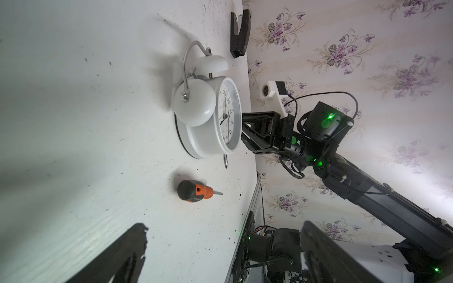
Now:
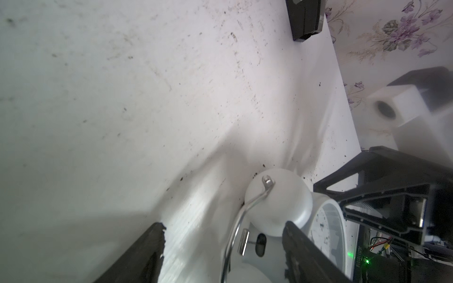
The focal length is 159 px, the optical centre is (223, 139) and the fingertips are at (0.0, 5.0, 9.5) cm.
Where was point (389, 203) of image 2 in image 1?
[259, 125]
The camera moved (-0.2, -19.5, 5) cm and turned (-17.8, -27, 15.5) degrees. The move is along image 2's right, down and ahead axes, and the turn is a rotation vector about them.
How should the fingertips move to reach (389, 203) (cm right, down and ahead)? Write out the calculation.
In image 1: (259, 125)
Lens distortion: small
Without the rotation = (259, 125) rotated by (17.8, 27, -15.5) degrees = (349, 34)
Shift in y = 34 - 203 = -169 px
Pixels from centre = 34 - 139 = -105 px
Depth = (focal length · move down - pixels from centre · move ahead) / shift = (159 · (-19.5) - (-105) · 5) / (-169) = (-3100.5 - (-525)) / (-169) = -2575.5 / (-169) = 15.2 cm
Right of the camera ≈ 15.9 cm
Down from the camera ≈ 5.8 cm
Offset = (right, down, depth) - fingertips = (15.9, 5.8, 15.2) - (0.0, 5.0, 9.5) = (15.9, 0.8, 5.7) cm
Between the fingers? no
